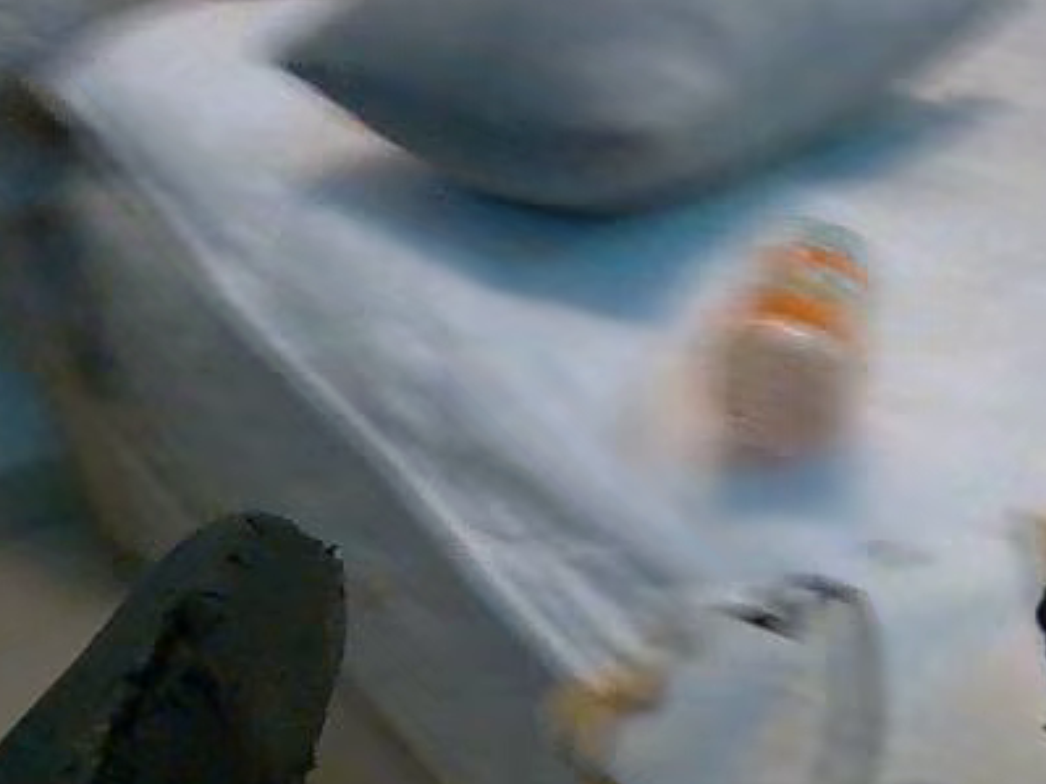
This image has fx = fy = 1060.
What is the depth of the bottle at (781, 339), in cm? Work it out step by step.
True size ≈ 4.8 cm
Edges: (728, 334), (864, 348)
Size in the image = √((864 - 728)² + (348 - 334)²) = 137 px
Distance from the camera = focal length · true size / size in the image = 1060 · 4.8 / 137 = 37.1 cm
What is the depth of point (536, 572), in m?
0.433
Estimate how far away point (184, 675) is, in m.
0.070
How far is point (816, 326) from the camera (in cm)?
36.9
